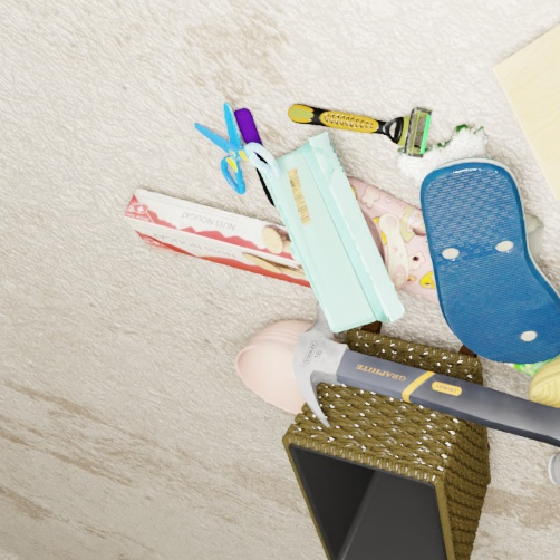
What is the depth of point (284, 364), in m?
1.223
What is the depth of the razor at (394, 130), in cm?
93.2
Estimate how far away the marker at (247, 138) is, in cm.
103.5
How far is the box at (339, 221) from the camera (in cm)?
98.6
